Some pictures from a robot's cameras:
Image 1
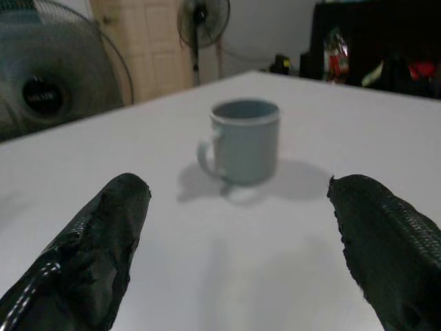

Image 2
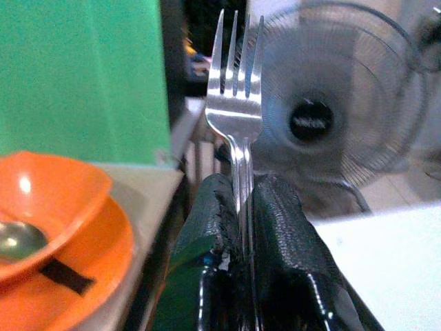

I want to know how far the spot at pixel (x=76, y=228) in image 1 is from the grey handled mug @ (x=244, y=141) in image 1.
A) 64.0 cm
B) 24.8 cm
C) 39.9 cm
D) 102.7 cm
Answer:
B
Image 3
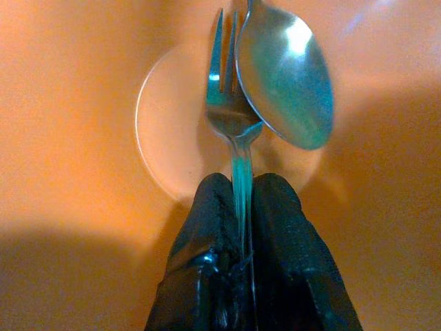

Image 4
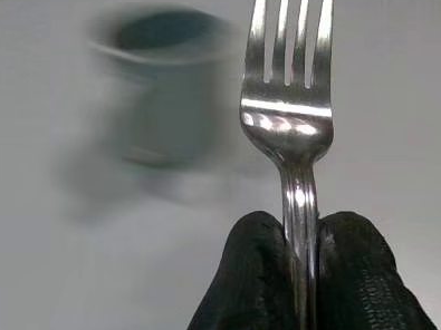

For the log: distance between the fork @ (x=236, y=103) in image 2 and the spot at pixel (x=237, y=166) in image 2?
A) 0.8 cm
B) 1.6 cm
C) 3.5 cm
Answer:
C
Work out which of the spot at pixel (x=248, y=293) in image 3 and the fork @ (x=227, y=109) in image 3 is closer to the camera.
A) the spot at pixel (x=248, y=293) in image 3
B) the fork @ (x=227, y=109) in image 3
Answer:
A
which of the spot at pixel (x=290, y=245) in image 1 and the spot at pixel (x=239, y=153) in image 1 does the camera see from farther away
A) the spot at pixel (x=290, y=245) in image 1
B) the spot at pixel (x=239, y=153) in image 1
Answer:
B
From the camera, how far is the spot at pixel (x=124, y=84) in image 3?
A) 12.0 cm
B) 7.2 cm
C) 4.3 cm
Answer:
A
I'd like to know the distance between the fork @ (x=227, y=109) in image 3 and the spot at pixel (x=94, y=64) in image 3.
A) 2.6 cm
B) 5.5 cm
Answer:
B
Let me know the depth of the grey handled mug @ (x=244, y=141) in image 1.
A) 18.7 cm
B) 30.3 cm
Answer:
B
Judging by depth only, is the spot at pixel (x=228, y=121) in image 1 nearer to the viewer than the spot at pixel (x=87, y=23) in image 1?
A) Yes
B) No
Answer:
A
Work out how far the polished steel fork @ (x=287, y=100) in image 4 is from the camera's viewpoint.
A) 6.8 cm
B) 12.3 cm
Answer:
B
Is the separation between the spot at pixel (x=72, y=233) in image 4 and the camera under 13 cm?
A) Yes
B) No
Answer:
B
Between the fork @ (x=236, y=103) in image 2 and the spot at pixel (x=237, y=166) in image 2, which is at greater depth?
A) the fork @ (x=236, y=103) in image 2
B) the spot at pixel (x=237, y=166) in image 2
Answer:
A
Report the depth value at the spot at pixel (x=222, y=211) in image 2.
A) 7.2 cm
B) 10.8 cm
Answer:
A
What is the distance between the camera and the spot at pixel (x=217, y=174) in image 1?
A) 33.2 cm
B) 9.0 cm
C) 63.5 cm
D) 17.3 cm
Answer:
A
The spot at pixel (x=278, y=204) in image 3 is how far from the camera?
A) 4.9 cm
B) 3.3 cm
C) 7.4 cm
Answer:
C
